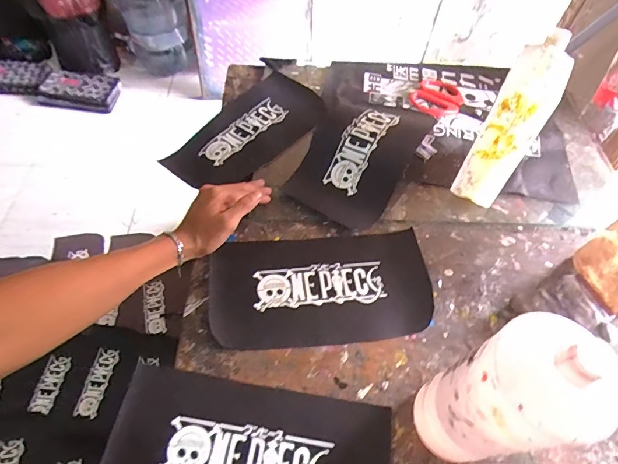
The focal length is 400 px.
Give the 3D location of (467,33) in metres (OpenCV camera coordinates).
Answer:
(0.699, -0.874, 1.741)

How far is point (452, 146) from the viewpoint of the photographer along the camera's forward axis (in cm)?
65.2

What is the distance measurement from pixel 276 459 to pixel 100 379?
0.786 meters

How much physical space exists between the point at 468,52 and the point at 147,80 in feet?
4.604

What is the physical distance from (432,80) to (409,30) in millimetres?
1078

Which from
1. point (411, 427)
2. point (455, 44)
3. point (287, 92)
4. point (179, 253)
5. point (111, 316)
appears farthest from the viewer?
point (455, 44)

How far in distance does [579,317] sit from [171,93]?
1.576 meters

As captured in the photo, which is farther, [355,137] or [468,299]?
[355,137]

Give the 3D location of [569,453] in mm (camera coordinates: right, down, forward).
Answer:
(276, 234, 418)

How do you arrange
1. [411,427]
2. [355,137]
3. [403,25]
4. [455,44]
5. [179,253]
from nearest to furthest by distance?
[411,427] → [179,253] → [355,137] → [403,25] → [455,44]

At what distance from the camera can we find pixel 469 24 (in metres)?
1.706

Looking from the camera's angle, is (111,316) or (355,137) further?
(111,316)

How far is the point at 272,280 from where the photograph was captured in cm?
50.6

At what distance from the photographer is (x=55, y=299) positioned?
1.102ft

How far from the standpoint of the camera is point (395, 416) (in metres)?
0.425

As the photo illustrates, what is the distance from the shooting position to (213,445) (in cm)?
40.0

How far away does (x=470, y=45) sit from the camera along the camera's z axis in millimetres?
1790

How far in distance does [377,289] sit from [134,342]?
79.8cm

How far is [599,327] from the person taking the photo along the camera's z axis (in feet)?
1.623

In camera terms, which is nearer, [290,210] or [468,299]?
[468,299]

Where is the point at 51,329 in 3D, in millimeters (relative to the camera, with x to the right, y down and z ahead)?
(-224, 84, 344)

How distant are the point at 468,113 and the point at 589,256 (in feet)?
1.025

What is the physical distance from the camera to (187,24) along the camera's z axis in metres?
1.331
